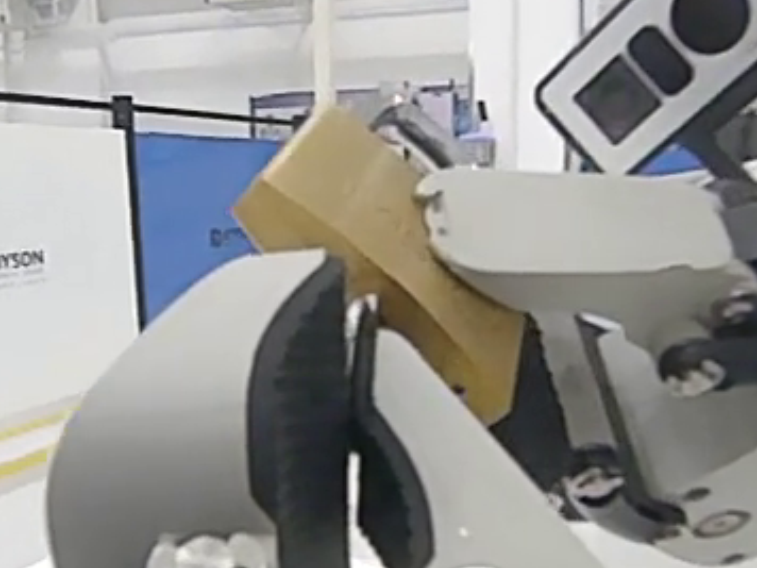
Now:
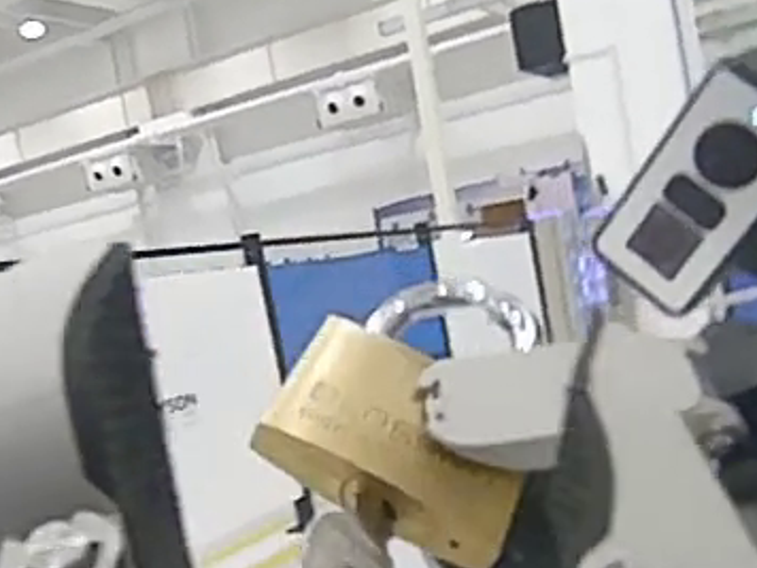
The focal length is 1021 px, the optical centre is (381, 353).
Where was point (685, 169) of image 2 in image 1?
[658, 22]
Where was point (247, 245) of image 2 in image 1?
[118, 107]
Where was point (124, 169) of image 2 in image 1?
out of view
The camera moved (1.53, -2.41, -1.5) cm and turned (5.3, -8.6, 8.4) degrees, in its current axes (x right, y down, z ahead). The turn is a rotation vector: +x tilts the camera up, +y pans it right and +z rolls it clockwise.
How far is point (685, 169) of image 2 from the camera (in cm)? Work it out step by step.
Match in image 1: (658, 22)
Lens distortion: small
Corrected for the turn = (658, 22) rotated by (-5.3, 8.6, -8.4) degrees = (773, 61)
Disparity in y = 61 − 169 = -108 px
Pixels from centre = 61 − 353 = -292 px
Depth = (focal length × move down − pixels from centre × move ahead) / disparity = (1021 × (-2.41) − (-292) × (-1.5)) / (-108) = (-2460.61 − 438) / (-108) = -2898.61 / (-108) = 26.8 cm
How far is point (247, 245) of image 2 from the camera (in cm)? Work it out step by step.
Match in image 1: (118, 107)
Lens distortion: small
Corrected for the turn = (118, 107) rotated by (-5.3, 8.6, -8.4) degrees = (254, 238)
Disparity in x = 254 − 247 = 7 px, too small to triangulate
Depth ≈ 371.5 cm
